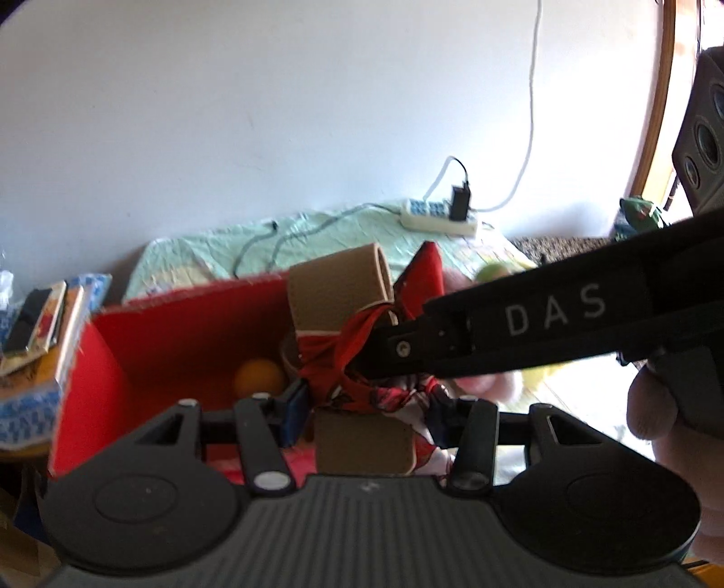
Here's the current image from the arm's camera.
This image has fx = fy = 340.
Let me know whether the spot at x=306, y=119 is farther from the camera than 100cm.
No

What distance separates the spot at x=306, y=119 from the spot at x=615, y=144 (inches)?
41.8in

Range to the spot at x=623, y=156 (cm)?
92.1cm

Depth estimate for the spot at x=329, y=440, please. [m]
0.123m

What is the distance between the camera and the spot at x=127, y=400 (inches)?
12.9in

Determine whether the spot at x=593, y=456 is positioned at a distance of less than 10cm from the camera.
Yes

